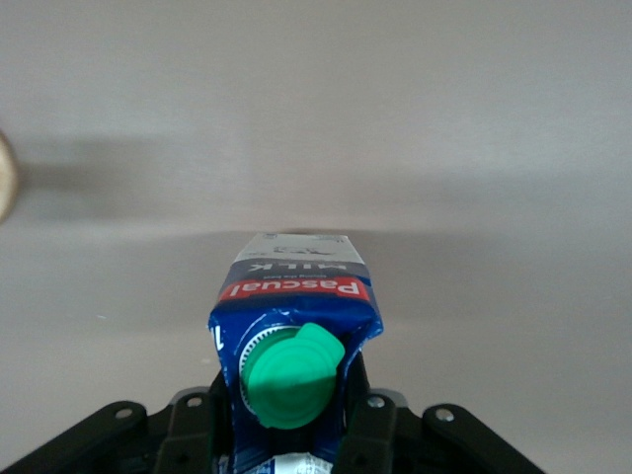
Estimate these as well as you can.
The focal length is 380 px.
Q: Depth to the carton at pixel 297,296, please. A rough figure will do. Use a full sentence.
A: Seen from the camera, the carton at pixel 297,296 lies at a depth of 5 inches.
Q: ok so pixel 398,399 and pixel 584,267, which one is further away from the camera in this shot
Use a full sentence.
A: When pixel 398,399 and pixel 584,267 are compared by camera distance, the farther is pixel 584,267.
Q: How far away does pixel 468,68 sit from the point where this was shot? A rough figure will do. Use a full sentence.
A: Pixel 468,68 is at a depth of 13 inches.
Q: Say the depth of pixel 507,81. A rough figure will do. Use a full sentence.
A: The range from the camera to pixel 507,81 is 14 inches.
Q: Please tell me the depth of pixel 86,405 as seen from the camera. A rough figure will do. Use a full sentence.
A: From the lens, pixel 86,405 is about 15 inches away.
Q: Any idea how far the carton at pixel 297,296 is from pixel 507,81? A rough figure will do. Use a full sentence.
A: The actual distance between the carton at pixel 297,296 and pixel 507,81 is close to 13 inches.
Q: Not the pixel distance, the real one: how far is pixel 468,68 from pixel 86,405? A rough figure will do. Use a full sentence.
A: As the crow flies, pixel 468,68 to pixel 86,405 is 19 inches.
